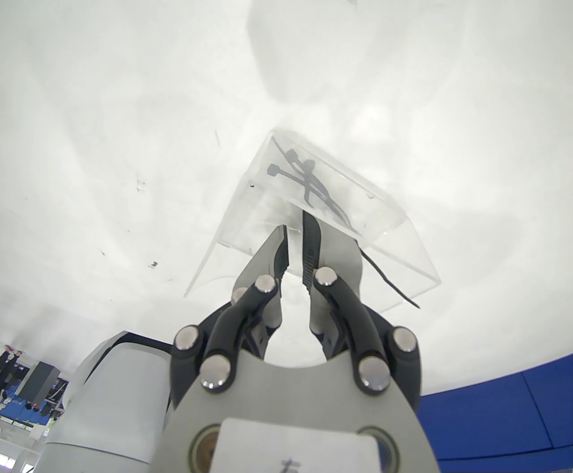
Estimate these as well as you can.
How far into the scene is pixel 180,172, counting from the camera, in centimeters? I'd estimate 10.8 centimeters.
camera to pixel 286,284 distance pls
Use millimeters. It's about 165 millimeters away.
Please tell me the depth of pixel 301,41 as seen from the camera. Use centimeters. 6.8 centimeters or so.
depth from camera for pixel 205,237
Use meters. The camera is 0.138 meters from pixel 205,237.
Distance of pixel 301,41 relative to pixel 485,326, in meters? Roughly 0.258 meters.
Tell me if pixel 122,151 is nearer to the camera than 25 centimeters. Yes
